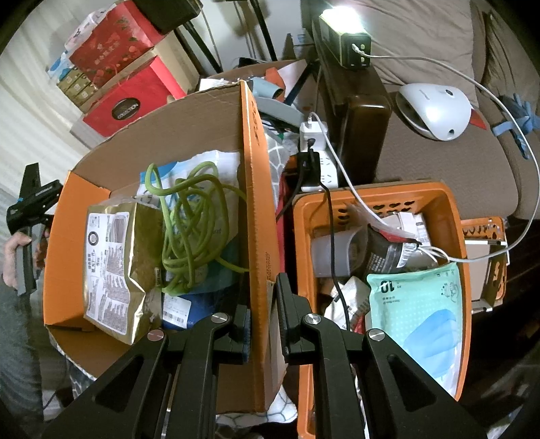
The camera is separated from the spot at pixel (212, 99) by 17.8 centimetres.
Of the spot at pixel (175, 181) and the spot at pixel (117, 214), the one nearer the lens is the spot at pixel (117, 214).
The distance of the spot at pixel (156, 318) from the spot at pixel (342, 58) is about 46.4 centimetres.
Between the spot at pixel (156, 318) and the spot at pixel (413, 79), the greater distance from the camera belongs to the spot at pixel (413, 79).
